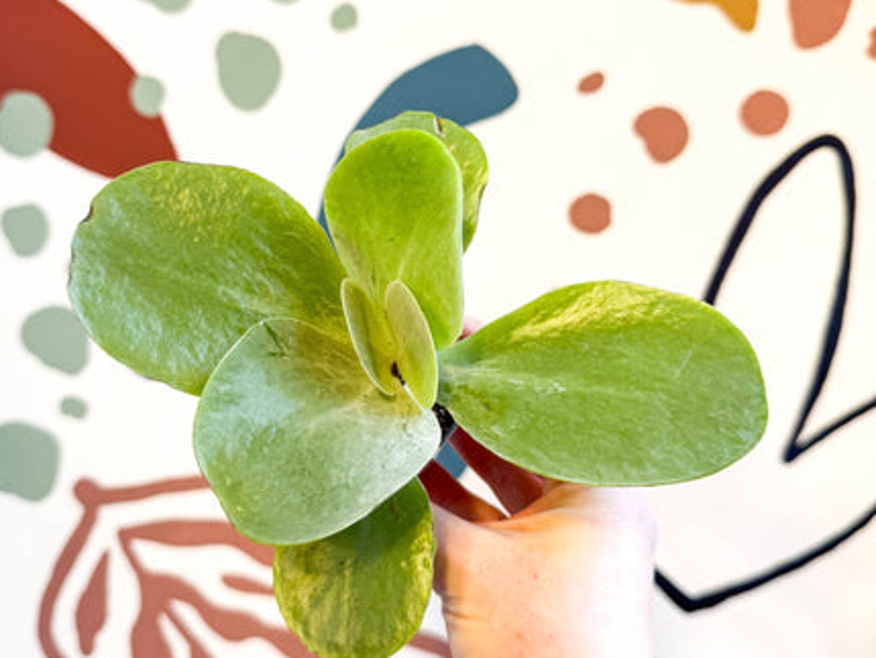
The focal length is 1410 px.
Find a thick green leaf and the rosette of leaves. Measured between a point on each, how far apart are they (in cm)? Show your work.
Thick green leaf: pixel (610, 388), depth ≈ 39.9 cm
Rosette of leaves: pixel (388, 363), depth ≈ 42.8 cm
Gap across the image ≈ 6.3 cm
Depth gap = 42.8 − 39.9 = 2.9 cm
Distance = √(gap across the image² + depth gap²) = √(6.3² + 2.9²) = 6.9 cm
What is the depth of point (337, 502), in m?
0.390
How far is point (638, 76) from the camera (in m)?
0.593
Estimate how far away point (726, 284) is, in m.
0.590
